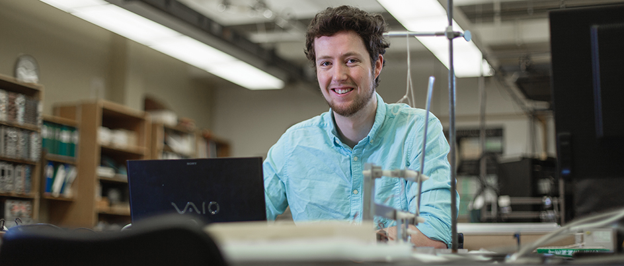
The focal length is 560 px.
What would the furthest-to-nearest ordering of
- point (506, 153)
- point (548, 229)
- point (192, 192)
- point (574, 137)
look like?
point (506, 153), point (548, 229), point (192, 192), point (574, 137)

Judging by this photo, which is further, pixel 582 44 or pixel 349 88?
pixel 349 88

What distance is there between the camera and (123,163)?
5.71 metres

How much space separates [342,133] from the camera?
1807mm

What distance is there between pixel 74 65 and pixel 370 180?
5.36 metres

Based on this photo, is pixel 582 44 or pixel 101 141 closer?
pixel 582 44

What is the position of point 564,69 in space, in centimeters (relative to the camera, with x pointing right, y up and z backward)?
(42, 10, -92)

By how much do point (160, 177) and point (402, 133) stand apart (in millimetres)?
746

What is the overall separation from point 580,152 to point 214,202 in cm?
74

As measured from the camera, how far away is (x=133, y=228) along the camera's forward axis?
54cm

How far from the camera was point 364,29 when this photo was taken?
1741mm

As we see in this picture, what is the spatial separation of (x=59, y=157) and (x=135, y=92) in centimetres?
169

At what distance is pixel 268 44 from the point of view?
705 centimetres

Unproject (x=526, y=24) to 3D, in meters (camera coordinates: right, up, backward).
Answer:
(2.39, 1.21, -6.21)

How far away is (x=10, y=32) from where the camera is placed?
4.82 m

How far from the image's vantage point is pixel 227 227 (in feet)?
1.97

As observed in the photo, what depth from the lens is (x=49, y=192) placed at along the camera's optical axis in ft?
15.4

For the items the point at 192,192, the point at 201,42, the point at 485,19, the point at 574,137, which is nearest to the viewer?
the point at 574,137

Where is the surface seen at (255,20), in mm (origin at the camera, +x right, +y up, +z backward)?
(-631, 1250, -6230)

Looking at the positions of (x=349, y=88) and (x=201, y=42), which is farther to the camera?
(x=201, y=42)

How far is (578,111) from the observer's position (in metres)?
0.90

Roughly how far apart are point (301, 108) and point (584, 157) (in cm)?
728

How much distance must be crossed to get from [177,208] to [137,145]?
4.77 m
